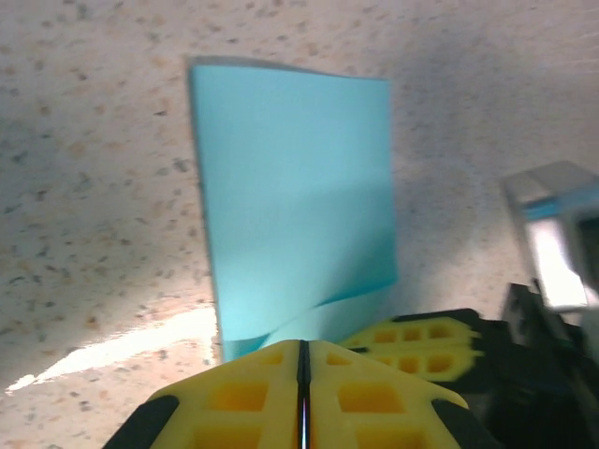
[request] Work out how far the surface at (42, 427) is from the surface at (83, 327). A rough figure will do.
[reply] Somewhere around 3 centimetres.
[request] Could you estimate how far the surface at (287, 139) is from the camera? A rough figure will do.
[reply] Depth: 14 centimetres.
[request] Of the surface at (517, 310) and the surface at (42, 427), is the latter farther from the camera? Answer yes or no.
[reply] no
